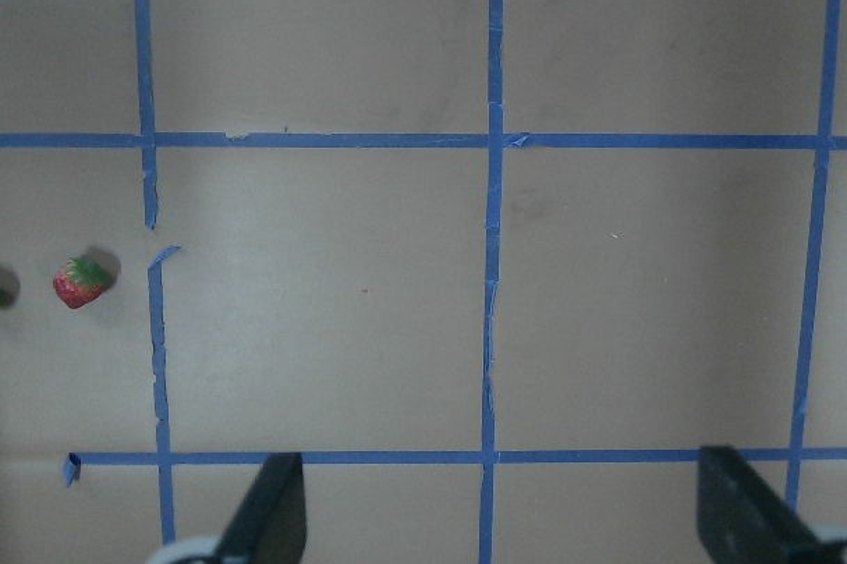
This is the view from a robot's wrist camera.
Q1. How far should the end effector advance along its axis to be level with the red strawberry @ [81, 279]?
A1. Around 27.9cm

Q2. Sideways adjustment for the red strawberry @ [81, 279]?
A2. Left by 26.6cm

